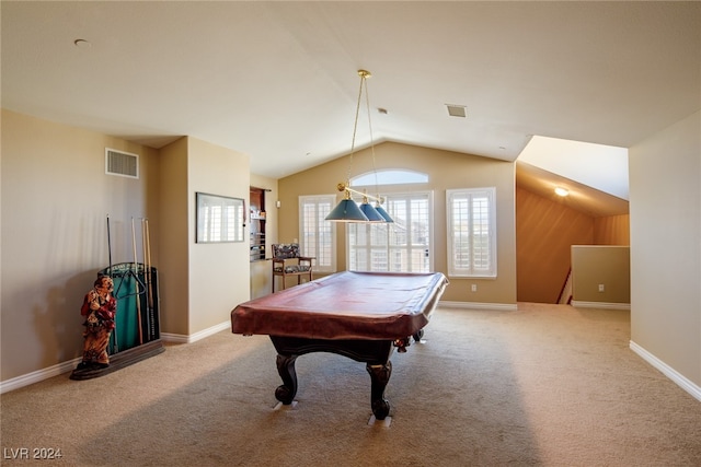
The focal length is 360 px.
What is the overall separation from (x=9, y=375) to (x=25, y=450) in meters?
1.27

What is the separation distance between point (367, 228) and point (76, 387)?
4761 millimetres

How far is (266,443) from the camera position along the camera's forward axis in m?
2.28

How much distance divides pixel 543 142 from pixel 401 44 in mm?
4043

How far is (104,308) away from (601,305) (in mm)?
7259

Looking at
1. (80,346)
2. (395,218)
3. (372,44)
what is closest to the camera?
(372,44)

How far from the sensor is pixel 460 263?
20.6 feet

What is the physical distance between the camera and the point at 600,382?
3.17 meters

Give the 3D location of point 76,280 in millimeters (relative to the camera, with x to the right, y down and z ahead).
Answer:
(-2750, 472, 3619)

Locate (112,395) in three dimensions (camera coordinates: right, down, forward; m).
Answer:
(-1.96, 1.33, 2.96)

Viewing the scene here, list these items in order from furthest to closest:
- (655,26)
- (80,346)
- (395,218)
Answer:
1. (395,218)
2. (80,346)
3. (655,26)

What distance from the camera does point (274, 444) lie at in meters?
2.27

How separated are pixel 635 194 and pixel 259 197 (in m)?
5.65

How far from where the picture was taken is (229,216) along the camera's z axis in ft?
16.8

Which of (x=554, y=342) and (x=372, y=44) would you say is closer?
(x=372, y=44)

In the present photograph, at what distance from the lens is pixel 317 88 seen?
409 centimetres

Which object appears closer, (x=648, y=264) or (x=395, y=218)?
(x=648, y=264)

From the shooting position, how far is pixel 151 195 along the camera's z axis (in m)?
4.50

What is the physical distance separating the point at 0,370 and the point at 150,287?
141cm

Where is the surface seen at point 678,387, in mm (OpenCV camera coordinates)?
(2759, 1299, 3037)

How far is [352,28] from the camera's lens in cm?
270

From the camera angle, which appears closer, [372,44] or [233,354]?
[372,44]

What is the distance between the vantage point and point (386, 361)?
2506 millimetres
